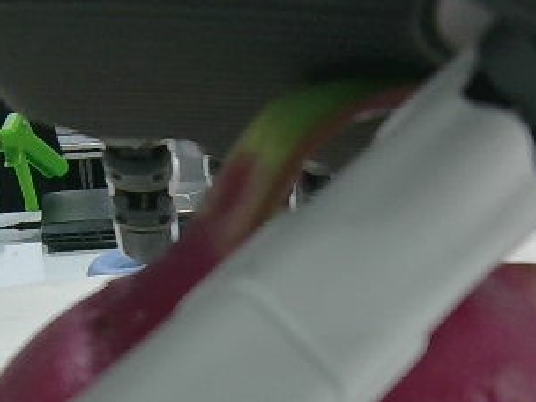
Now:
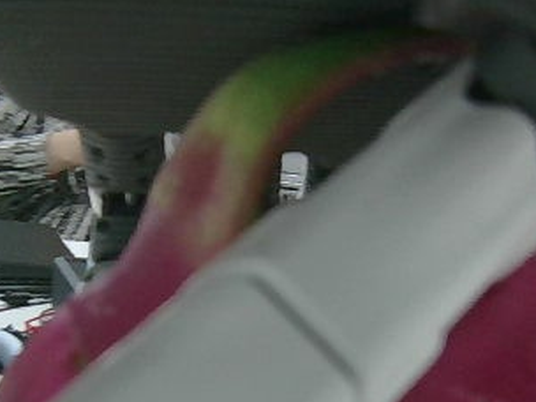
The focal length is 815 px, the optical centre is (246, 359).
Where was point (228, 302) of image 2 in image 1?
moved
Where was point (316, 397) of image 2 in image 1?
moved
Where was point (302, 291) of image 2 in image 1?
moved
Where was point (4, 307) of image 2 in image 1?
hidden
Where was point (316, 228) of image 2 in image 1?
moved
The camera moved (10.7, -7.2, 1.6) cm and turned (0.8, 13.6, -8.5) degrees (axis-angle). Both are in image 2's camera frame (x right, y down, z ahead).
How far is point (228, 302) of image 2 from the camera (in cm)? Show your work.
Match in image 1: it moved, so can't triangulate
Estimated depth ≈ 6.6 cm
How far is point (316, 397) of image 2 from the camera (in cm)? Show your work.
Match in image 1: it moved, so can't triangulate
Estimated depth ≈ 6.5 cm
